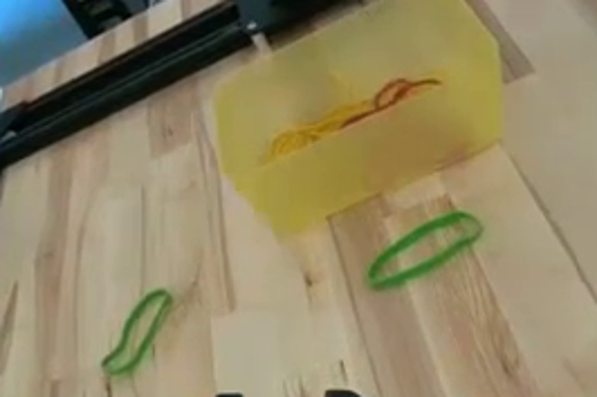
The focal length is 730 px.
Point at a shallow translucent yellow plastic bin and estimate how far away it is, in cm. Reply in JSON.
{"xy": [414, 37], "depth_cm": 53.9}
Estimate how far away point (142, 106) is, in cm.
72.9
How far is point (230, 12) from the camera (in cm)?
73.6
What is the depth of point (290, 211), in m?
0.50
